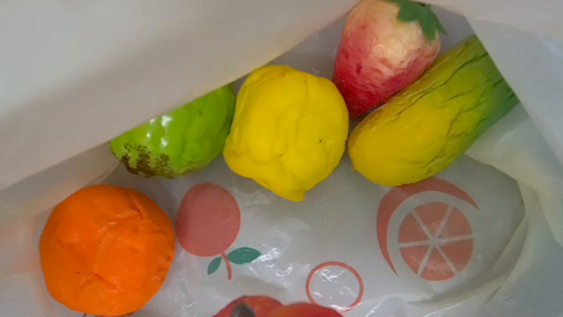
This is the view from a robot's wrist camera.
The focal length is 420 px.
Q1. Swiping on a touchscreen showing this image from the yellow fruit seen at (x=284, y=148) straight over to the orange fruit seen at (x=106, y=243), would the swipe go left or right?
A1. left

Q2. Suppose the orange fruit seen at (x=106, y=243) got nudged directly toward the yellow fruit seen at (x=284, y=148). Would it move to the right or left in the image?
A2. right

